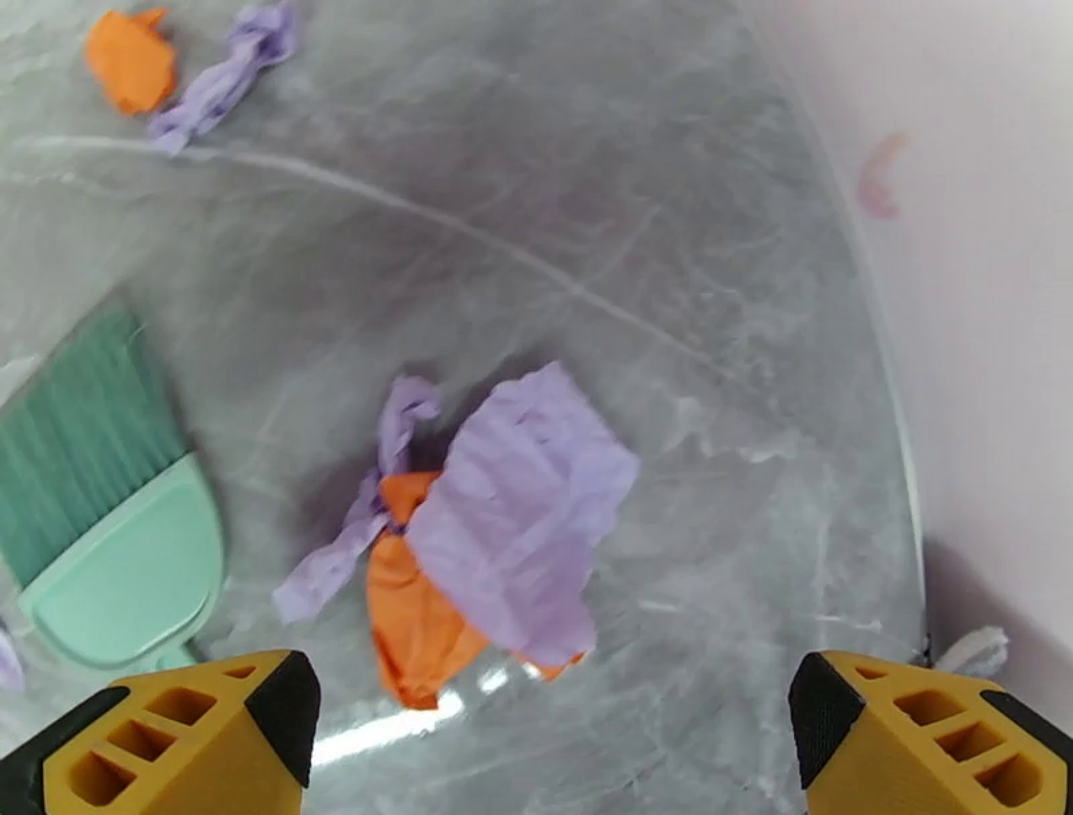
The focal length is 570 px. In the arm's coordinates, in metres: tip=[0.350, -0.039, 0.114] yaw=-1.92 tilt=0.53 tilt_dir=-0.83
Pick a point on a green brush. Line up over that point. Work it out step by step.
Green brush: at (109, 522)
Where the gripper would land: (492, 569)
Gap right in the image: about -0.143 m
Gap up in the image: about 0.007 m
Image right, in the arm's axes = (cos(yaw), sin(yaw)) = (cos(-1.92), sin(-1.92)) = (-0.342, -0.940)
Image up, in the arm's axes = (-sin(yaw), cos(yaw)) = (0.940, -0.342)
Move = gap right * image right + gap up * image up = -0.143 * (-0.342, -0.940) + 0.007 * (0.940, -0.342) = (0.055, 0.132) m
Goal = tip + move = (0.350, -0.039) + (0.055, 0.132) = (0.405, 0.093) m
Distance to move = sqrt(0.055^2 + 0.132^2) = 0.143 m
Lined up already (within 0.02 m)? 0.143 >= 0.02, so no
